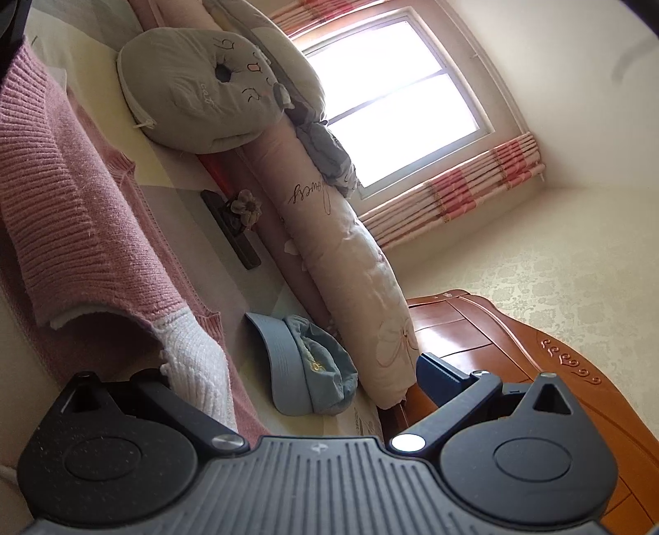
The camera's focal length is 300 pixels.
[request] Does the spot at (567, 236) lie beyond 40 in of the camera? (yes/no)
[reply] yes
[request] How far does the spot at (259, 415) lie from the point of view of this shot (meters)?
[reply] 0.305 m
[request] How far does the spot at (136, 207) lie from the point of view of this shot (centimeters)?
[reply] 26.7 cm
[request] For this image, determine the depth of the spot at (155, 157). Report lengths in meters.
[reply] 0.367 m
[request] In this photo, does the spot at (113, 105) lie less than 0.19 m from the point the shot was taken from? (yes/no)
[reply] no
